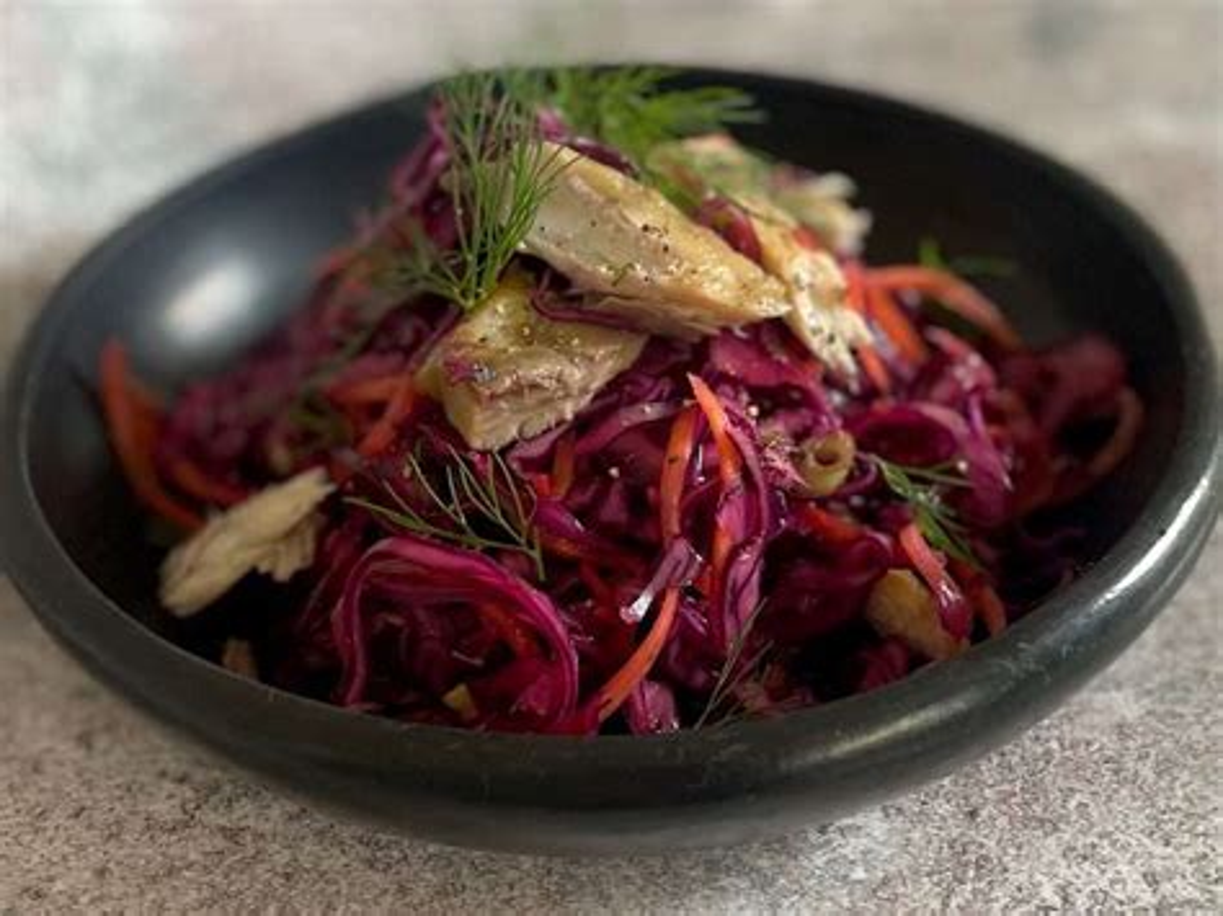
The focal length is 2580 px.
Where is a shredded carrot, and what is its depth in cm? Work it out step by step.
Position in the image: (723, 470)
Edge pixels: (708, 385), (721, 584)
Apparent span = √((721 - 708)² + (584 - 385)²) = 199 px
Physical span ≈ 3.2 cm
Distance = focal length × physical span / apparent span = 2580 × 3.2 / 199 = 41.5 cm
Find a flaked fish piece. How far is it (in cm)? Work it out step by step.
Position in the image: (646, 254)
Edge pixels: (545, 199), (777, 316)
Apparent span = √((777 - 545)² + (316 - 199)²) = 260 px
Physical span ≈ 4.3 cm
Distance = focal length × physical span / apparent span = 2580 × 4.3 / 260 = 42.7 cm
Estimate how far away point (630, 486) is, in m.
0.43
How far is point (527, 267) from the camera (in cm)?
43.8
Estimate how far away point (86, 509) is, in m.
0.48
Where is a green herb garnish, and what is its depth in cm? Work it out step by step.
Position in the image: (481, 187)
Edge pixels: (447, 298), (519, 70)
Apparent span = √((519 - 447)² + (298 - 70)²) = 239 px
Physical span ≈ 4.1 cm
Distance = focal length × physical span / apparent span = 2580 × 4.1 / 239 = 44.3 cm
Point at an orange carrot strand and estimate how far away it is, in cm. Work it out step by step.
Position in the image: (948, 298)
Edge pixels: (873, 269), (1017, 336)
Apparent span = √((1017 - 873)² + (336 - 269)²) = 159 px
Physical span ≈ 3.2 cm
Distance = focal length × physical span / apparent span = 2580 × 3.2 / 159 = 51.9 cm
